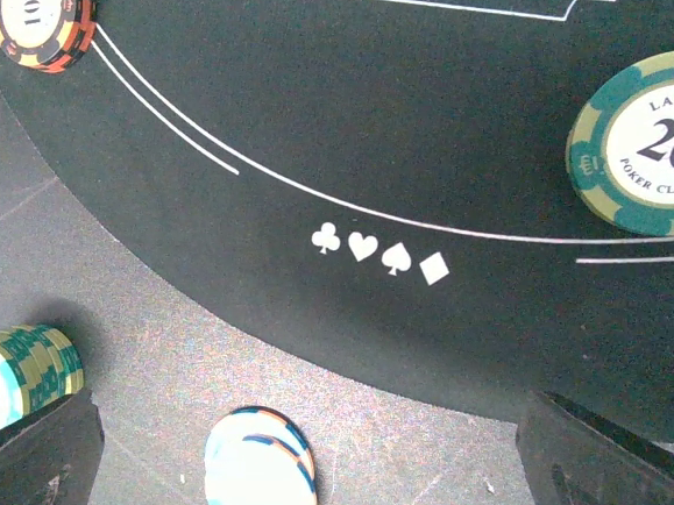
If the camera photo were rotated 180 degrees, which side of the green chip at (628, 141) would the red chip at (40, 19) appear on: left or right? right
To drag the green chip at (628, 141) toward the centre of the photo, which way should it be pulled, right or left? left
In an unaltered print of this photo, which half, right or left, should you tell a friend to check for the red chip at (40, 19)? left
